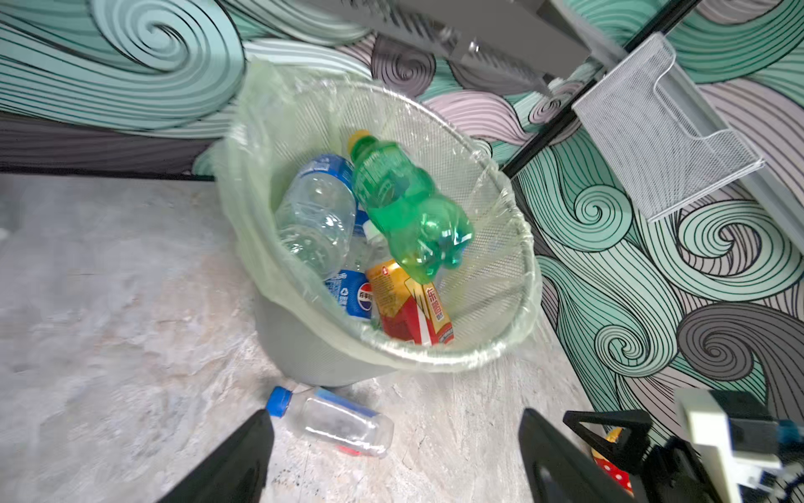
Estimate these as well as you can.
Before approaching the green bottle at [425, 227], the arm must first move 2.5 centimeters right and 1.0 centimeters up.
With the gripper as reference, the blue cap at [280, 395] sits to the left.
The approach-axis offset between the TCP and the green bottle at [425, 227] is 14.2 centimeters.
Projected onto the approach axis, the distance from the fingertips to the blue cap at [280, 395] comes to 17.6 centimeters.
